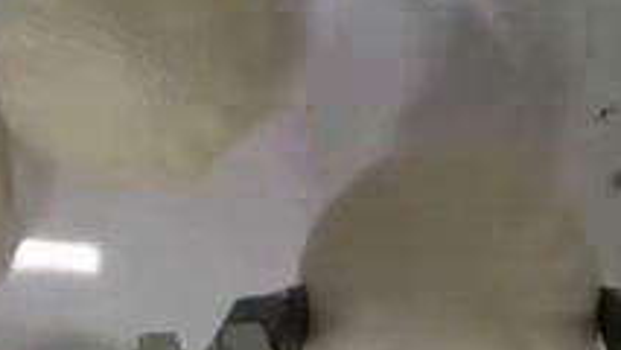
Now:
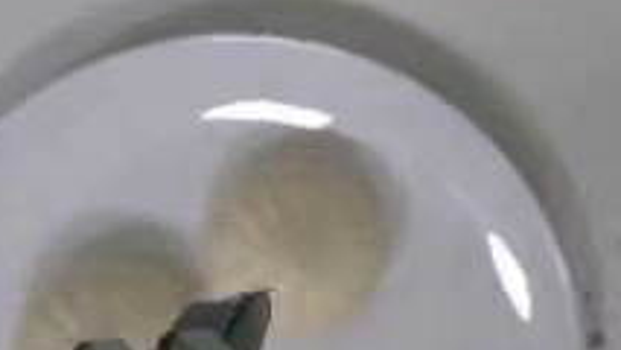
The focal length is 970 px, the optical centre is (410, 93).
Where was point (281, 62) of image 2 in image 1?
out of view
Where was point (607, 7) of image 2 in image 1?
out of view
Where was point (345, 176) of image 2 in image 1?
out of view
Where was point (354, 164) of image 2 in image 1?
out of view
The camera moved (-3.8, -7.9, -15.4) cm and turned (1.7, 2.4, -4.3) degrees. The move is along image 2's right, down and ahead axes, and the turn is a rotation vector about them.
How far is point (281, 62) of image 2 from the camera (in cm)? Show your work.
Match in image 1: out of view, so can't triangulate
Estimated depth ≈ 42.3 cm
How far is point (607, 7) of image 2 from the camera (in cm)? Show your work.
Match in image 1: out of view, so can't triangulate
Estimated depth ≈ 46.3 cm
